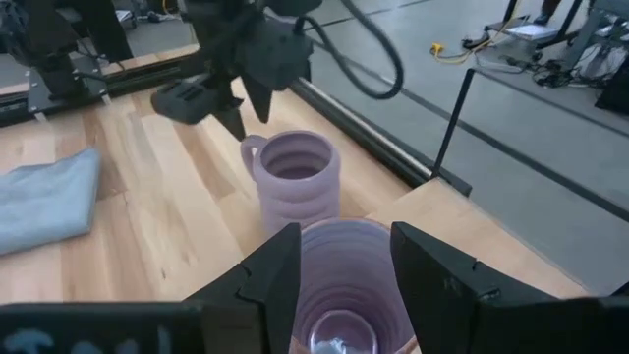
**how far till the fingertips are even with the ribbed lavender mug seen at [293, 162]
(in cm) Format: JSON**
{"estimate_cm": 21.7}

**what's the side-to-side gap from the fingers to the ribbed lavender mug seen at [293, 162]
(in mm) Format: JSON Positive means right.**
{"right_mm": -34}

